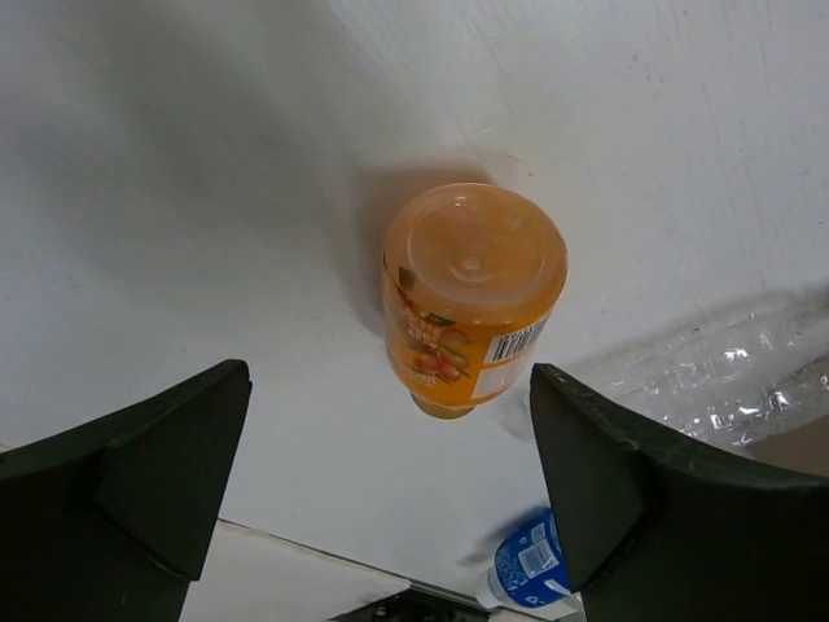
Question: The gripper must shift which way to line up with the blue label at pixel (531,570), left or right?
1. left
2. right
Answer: 2.

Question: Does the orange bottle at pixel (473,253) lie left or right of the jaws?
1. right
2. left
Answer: 1.

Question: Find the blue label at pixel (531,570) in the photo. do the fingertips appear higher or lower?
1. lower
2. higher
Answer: 2.

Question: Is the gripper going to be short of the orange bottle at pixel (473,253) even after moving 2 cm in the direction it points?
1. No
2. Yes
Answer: 2.

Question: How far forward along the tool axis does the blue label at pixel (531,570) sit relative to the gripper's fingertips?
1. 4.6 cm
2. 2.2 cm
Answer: 2.

